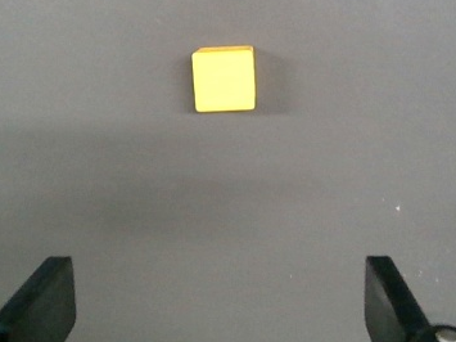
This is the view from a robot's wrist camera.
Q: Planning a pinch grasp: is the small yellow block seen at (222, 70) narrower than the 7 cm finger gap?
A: yes
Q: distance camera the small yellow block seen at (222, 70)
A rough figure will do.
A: 42 cm
